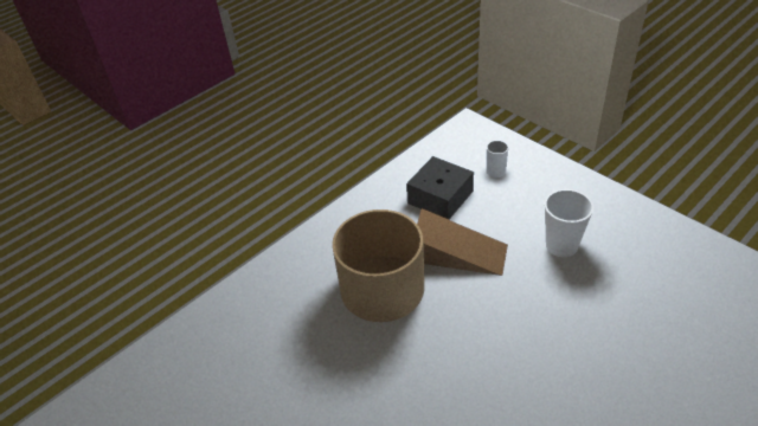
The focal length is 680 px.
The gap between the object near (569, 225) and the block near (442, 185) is 6 inches.
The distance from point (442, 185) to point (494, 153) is 4 inches.
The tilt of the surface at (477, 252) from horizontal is 22°.
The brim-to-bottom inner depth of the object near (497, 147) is 2 inches.
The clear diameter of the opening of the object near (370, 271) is 5 inches.
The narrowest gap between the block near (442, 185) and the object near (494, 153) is 2 inches.
